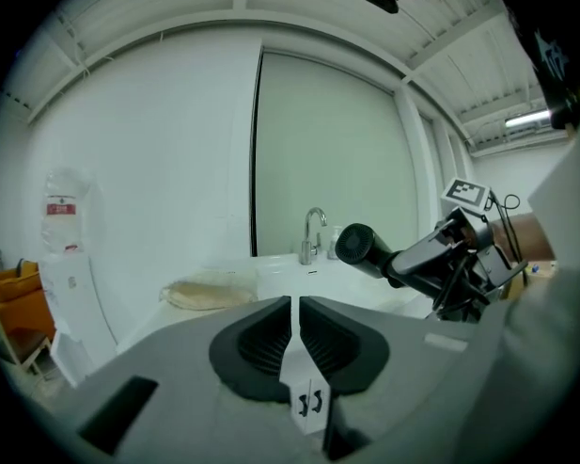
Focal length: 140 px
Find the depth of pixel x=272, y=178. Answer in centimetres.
It's roughly 80.1 cm from the lens.
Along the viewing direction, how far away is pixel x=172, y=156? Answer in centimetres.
Around 53.0 cm.
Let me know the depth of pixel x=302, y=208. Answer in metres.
0.845 m.
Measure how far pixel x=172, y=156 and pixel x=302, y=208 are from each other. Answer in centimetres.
Looks like 75.5 cm.
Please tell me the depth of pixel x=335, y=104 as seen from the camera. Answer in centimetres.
It's 88.7 cm away.
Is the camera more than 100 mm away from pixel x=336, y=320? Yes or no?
No.
